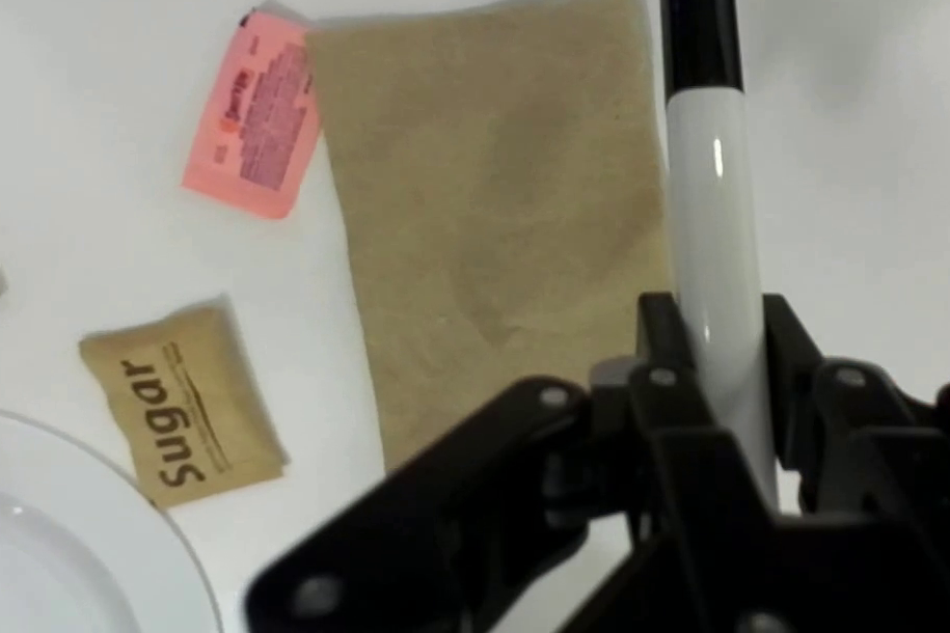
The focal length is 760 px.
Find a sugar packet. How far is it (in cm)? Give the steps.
Pixel: (183, 404)
Edges: (151, 322), (216, 494)
Size in pixels = √((216 − 151)² + (494 − 322)²) = 184 px
Actual size ≈ 6.2 cm
Depth = focal length × actual size ÷ size in pixels = 760 × 6.2 ÷ 184 = 25.6 cm
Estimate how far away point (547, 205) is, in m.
0.25
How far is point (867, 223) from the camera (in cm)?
26.2
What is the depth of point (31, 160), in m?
0.24
